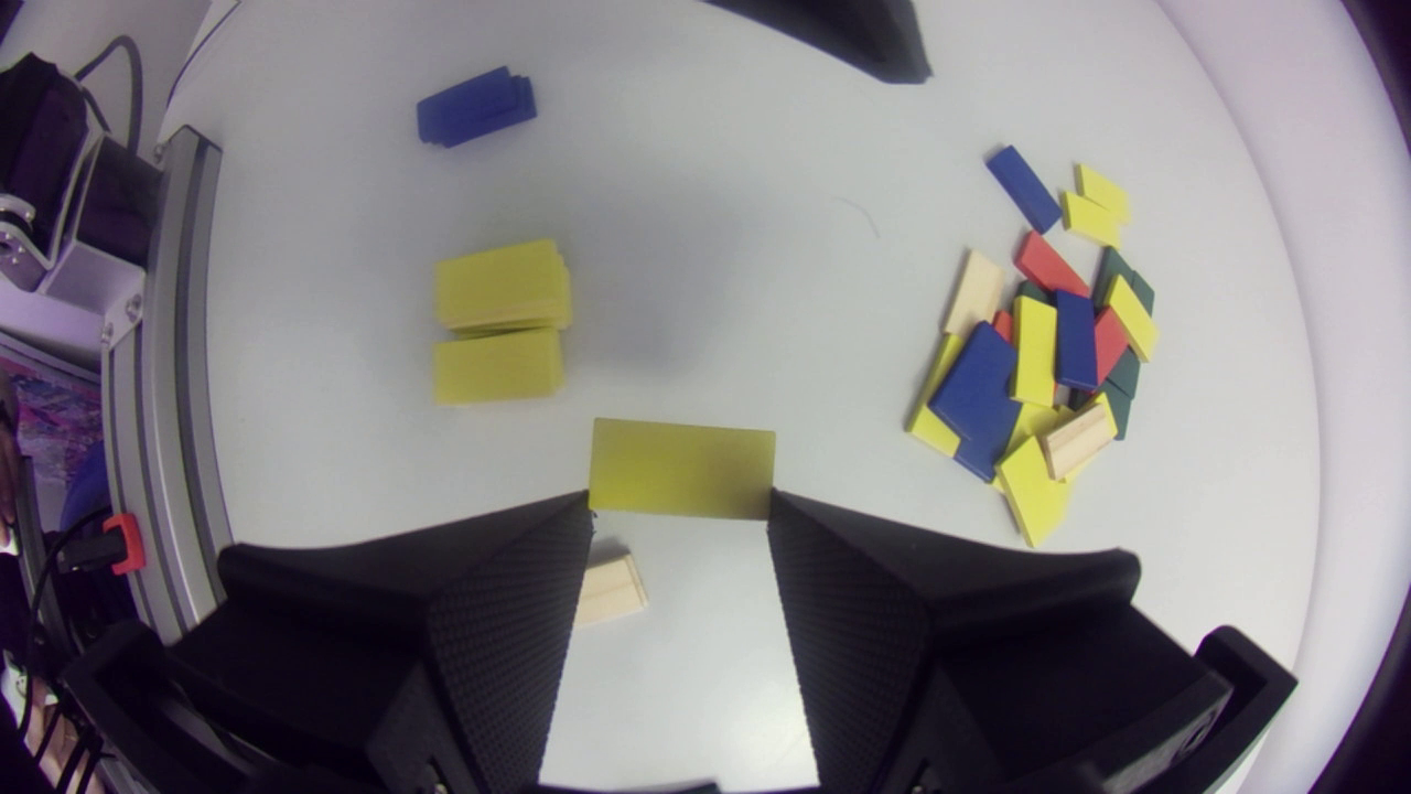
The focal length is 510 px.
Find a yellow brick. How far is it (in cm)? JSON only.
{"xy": [674, 470], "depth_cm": 13.9}
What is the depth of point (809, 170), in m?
0.185
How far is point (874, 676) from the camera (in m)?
0.067
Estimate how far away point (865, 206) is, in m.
0.184
